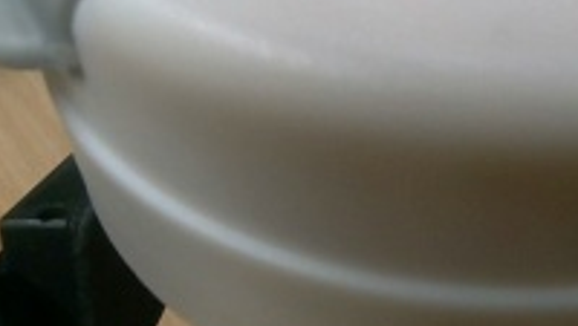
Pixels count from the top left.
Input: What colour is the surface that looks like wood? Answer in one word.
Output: Brown
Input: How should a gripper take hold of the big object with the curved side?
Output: Grip it gently but firmly by its rim or side, since its smooth surface could slip.
Input: I'd like the distance from the camera to the point at (475, 171).
Output: around 4.0 centimeters
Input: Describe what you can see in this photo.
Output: A smooth, pale, rounded object, possibly a plastic container or lid, fills most of the view and looks blurry. Part of a dark object shows at the lower left, and a light brown, wood-like surface is visible behind them. A pale grey piece also pokes in at the upper left.
Input: At what distance from the camera does the round container at (498, 96) appear?
Output: around 3.8 centimeters
Input: What is the distance between the camera and the point at (411, 64)?
Output: around 4.0 centimeters
Input: Estimate the camera's range to the point at (400, 105).
Output: around 3.9 centimeters
